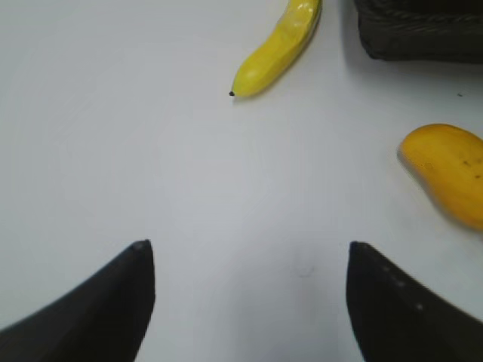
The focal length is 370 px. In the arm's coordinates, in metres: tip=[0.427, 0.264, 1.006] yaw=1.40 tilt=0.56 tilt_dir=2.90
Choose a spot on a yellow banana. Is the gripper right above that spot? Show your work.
Yellow banana: at (275, 49)
Spot straight below the gripper: (234, 253)
Gap right in the image ≈ 0.035 m
Gap up in the image ≈ 0.195 m
Image right, in the arm's axes = (cos(yaw), sin(yaw)) = (cos(1.40), sin(1.40)) = (0.170, 0.985)
Image up, in the arm's axes = (-sin(yaw), cos(yaw)) = (-0.985, 0.170)
Move = gap right · image right + gap up · image up = 0.035 · (0.170, 0.985) + 0.195 · (-0.985, 0.170) = (-0.186, 0.068) m
New position = tip + move = (0.427, 0.264) + (-0.186, 0.068) = (0.241, 0.332) m
Length of the move = √((-0.186)² + 0.068²) = 0.198 m
Lined up (within 0.02 m)? 0.198 ≥ 0.02, so no
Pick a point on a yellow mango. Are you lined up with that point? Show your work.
Yellow mango: at (445, 173)
Spot straight below the gripper: (234, 253)
Gap right in the image ≈ 0.177 m
Gap up in the image ≈ 0.072 m
Image right, in the arm's axes = (cos(yaw), sin(yaw)) = (cos(1.40), sin(1.40)) = (0.170, 0.985)
Image up, in the arm's axes = (-sin(yaw), cos(yaw)) = (-0.985, 0.170)
Move = gap right · image right + gap up · image up = 0.177 · (0.170, 0.985) + 0.072 · (-0.985, 0.170) = (-0.041, 0.187) m
New position = tip + move = (0.427, 0.264) + (-0.041, 0.187) = (0.386, 0.451) m
Length of the move = √((-0.041)² + 0.187²) = 0.191 m
Lined up (within 0.02 m)? 0.191 ≥ 0.02, so no
